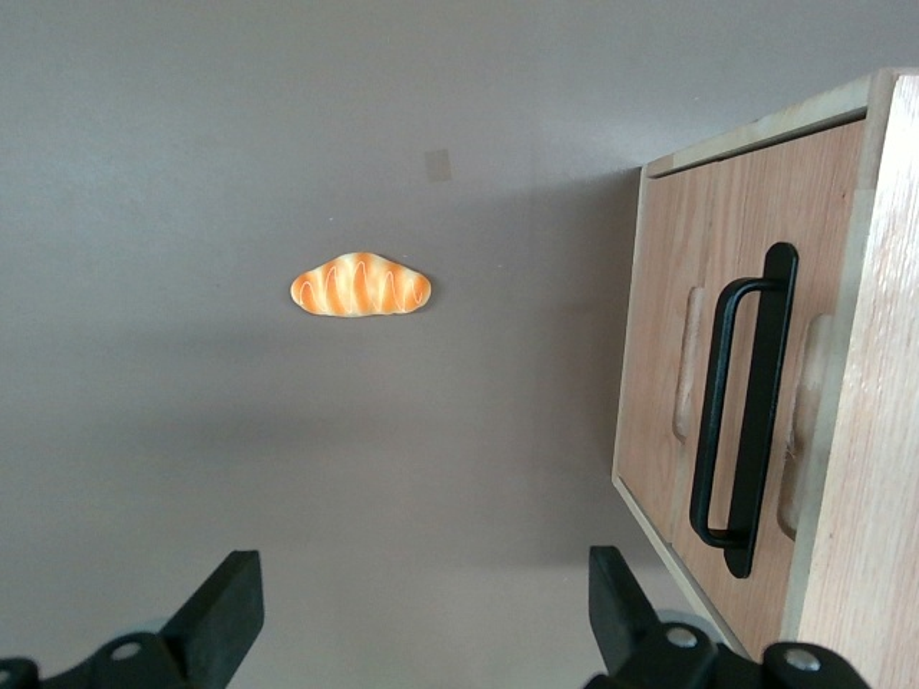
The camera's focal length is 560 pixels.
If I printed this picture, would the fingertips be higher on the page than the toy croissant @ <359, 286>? No.
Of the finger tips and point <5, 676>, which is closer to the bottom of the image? Point <5, 676> is closer to the bottom edge than the finger tips.
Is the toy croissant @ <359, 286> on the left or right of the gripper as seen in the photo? Left, judging by the image.
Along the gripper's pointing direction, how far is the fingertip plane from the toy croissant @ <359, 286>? Close to 0.388 metres.
